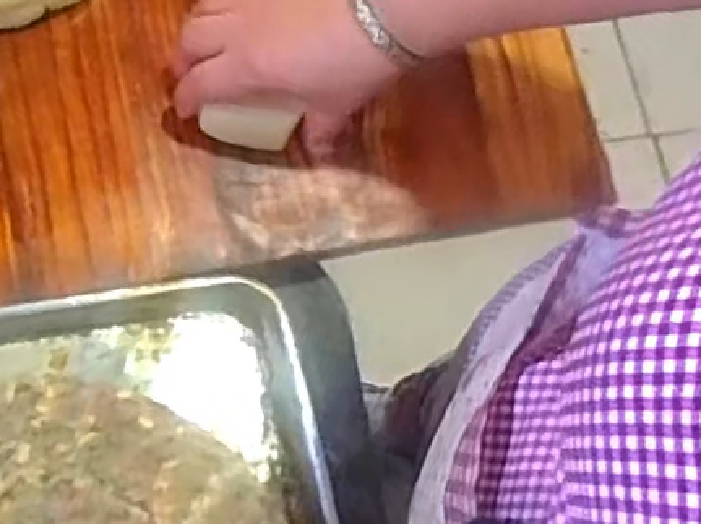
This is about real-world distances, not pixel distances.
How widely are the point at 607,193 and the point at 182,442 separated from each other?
0.979 ft

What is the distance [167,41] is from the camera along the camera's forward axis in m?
0.603

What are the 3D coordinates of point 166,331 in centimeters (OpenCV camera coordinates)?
(-11.5, 4.4, 59.6)

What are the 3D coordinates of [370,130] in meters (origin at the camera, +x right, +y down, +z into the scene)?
(0.011, -0.083, 0.615)

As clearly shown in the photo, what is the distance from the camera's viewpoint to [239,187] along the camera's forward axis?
0.588 meters

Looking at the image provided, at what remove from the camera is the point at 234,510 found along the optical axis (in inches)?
20.95

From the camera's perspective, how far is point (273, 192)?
0.590 m

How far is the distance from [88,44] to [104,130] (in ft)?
0.192

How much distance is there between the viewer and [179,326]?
0.598 metres

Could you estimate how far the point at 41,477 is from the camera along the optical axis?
51.2 centimetres

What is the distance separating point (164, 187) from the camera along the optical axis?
1.899 feet

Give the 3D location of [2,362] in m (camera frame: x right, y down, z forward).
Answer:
(-0.212, 0.062, 0.569)

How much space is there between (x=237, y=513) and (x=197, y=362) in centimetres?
10.3

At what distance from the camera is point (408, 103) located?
0.619 m

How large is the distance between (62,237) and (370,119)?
0.206m

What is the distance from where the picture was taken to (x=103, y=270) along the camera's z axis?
56.1cm
